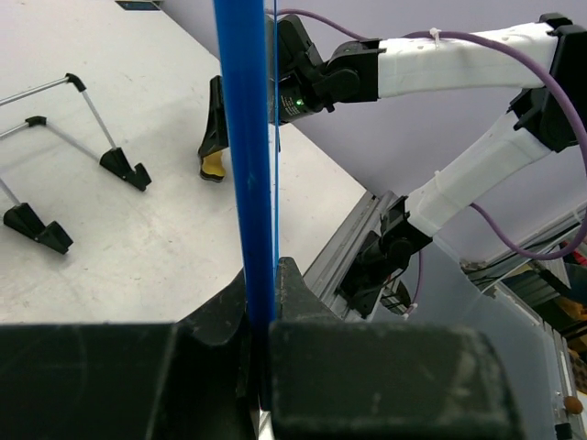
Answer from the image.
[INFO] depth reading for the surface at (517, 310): 0.86m.
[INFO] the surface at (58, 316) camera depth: 0.36m.
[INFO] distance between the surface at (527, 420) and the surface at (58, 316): 0.77m.
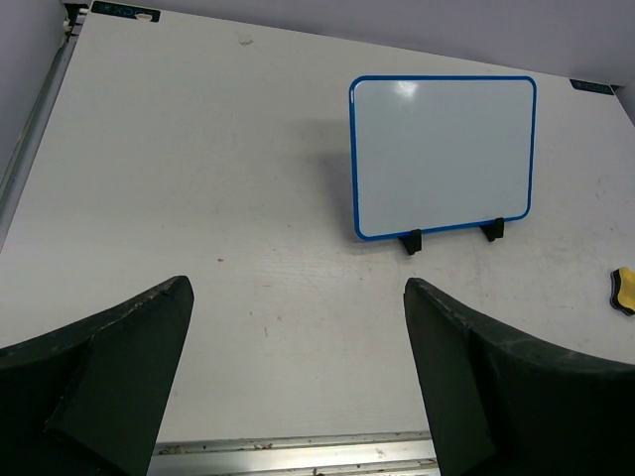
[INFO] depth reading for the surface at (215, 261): 0.50m.
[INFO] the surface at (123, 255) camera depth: 0.48m.
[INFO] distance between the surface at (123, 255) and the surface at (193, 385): 0.18m.
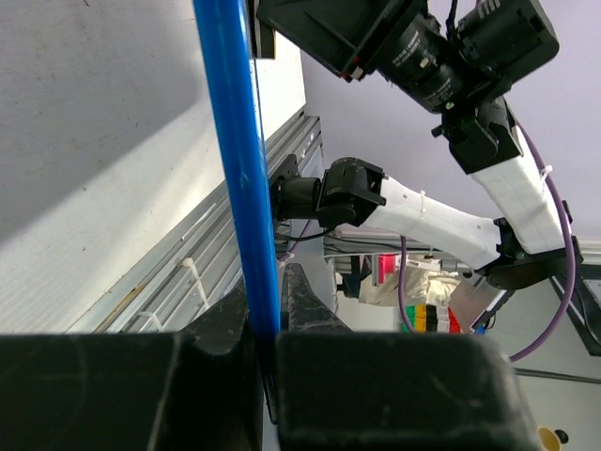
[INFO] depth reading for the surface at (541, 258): 0.47m.
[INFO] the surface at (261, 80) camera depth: 0.49m.
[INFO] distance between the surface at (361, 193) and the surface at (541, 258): 0.25m.
